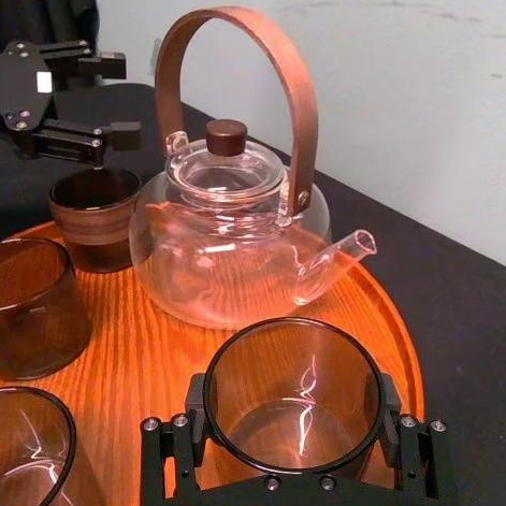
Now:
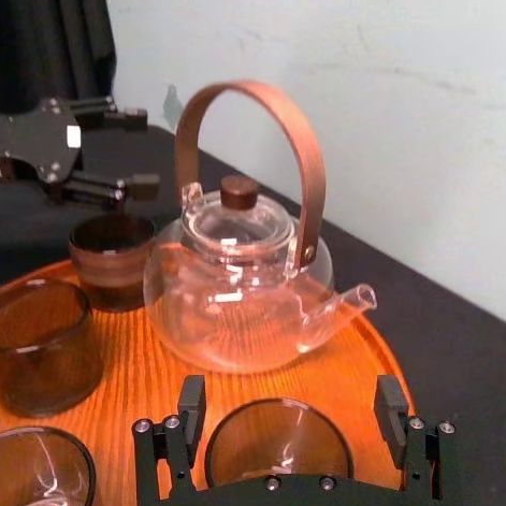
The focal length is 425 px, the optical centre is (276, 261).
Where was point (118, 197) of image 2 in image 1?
[96, 145]
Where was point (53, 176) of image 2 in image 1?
[22, 125]
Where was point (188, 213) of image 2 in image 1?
[173, 162]
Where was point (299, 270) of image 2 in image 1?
[292, 217]
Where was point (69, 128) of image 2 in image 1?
[39, 74]
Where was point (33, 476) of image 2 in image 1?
[18, 439]
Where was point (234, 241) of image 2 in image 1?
[223, 189]
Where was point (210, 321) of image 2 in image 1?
[202, 277]
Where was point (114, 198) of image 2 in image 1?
[91, 146]
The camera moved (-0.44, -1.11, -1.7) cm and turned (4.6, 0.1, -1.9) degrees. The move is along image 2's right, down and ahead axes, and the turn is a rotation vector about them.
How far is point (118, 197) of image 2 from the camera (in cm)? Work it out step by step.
Same point in image 1: (96, 145)
Lens distortion: small
With the camera's turn undone = (96, 145) rotated by (-4.6, -0.1, 1.9) degrees = (102, 175)
Shift in y = 175 - 197 = -22 px
Pixels from centre = 175 - 261 = -86 px
Depth = (focal length × move down - pixels from centre × move ahead) / shift = (425 × (-1.11) - (-86) × (-1.7)) / (-22) = (-471.75 - 146.2) / (-22) = -617.95 / (-22) = 28.1 cm
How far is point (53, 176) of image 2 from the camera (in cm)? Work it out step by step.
Same point in image 1: (22, 125)
Lens distortion: small
With the camera's turn undone = (22, 125) rotated by (-4.6, -0.1, 1.9) degrees = (31, 154)
Shift in x = 31 - 53 = -22 px
Pixels from centre = 31 - 276 = -245 px
Depth = (focal length × move right - pixels from centre × move ahead) / shift = (425 × (-0.44) - (-245) × (-1.7)) / (-22) = (-187 - 416.5) / (-22) = -603.5 / (-22) = 27.4 cm
